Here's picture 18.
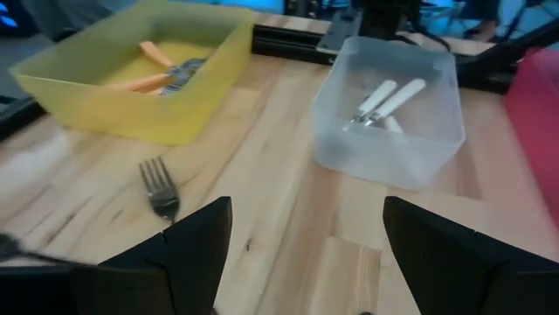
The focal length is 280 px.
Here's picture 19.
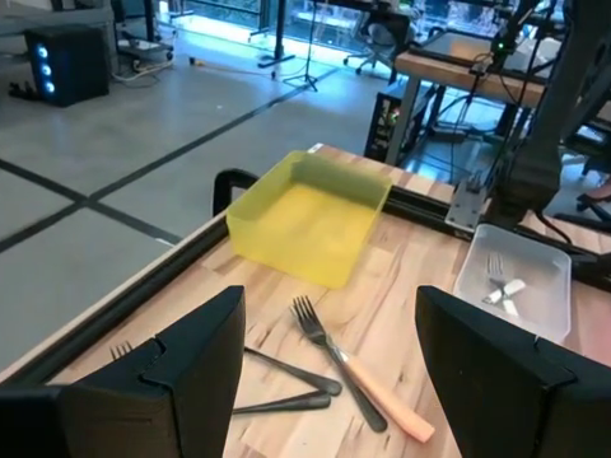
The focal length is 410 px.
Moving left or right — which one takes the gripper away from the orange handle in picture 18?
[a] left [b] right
[b]

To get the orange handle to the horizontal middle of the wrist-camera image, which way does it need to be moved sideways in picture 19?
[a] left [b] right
[a]

